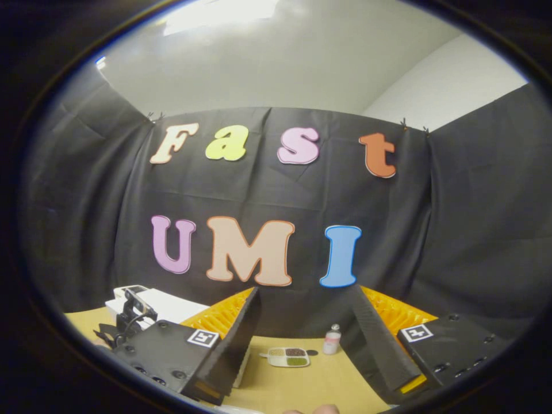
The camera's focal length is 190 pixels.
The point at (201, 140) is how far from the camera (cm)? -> Roughly 89.1 cm from the viewpoint.
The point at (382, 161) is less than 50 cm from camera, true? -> No
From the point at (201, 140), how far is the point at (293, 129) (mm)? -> Around 497 mm, point to point.
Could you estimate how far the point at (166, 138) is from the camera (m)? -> Maybe 0.914 m.
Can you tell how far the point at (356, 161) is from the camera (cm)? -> Approximately 78.7 cm.
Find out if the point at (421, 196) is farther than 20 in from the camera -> Yes
